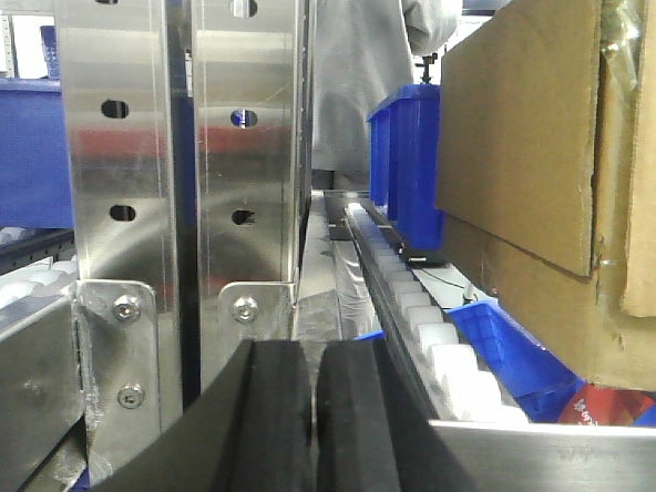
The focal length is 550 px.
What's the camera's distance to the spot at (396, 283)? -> 0.457 m
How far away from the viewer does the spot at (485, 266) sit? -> 0.423 m
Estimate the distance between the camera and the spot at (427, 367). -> 0.300 m
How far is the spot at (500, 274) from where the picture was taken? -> 0.390 m
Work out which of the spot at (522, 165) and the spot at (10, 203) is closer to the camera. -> the spot at (522, 165)
